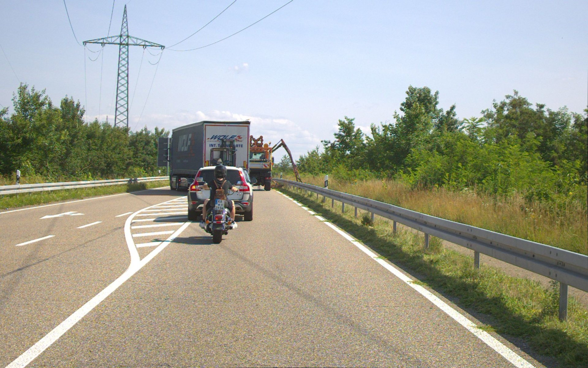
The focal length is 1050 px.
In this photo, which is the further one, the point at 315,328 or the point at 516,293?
the point at 516,293

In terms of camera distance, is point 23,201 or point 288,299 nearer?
point 288,299

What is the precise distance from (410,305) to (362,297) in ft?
2.68

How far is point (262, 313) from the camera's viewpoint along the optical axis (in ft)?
35.7

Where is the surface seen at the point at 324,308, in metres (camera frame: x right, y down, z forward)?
(0.35, 1.37, 11.33)

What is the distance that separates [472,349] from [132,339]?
294cm

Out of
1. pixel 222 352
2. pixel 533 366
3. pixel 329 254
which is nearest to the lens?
pixel 533 366

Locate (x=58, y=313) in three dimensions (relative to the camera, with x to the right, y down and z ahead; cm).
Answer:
(-237, 134, 1067)

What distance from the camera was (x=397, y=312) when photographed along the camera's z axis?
11.0 meters

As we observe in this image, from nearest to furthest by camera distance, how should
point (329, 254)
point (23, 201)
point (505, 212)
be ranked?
point (329, 254) → point (505, 212) → point (23, 201)

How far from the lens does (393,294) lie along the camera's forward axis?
12570 millimetres

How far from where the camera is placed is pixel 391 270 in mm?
15624

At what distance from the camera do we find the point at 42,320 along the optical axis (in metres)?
10.2

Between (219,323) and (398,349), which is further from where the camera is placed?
(219,323)

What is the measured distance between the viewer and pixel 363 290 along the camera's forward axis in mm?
12994

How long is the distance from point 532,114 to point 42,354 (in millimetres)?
51445

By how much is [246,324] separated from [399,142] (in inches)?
2533

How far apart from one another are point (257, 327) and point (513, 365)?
105 inches

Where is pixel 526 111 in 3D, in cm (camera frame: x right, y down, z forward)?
(1332, -390, 5953)

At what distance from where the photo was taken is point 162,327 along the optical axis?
32.1ft

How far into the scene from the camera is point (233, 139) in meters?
56.7

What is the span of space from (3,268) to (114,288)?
3.07 m

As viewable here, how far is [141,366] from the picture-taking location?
26.0 ft
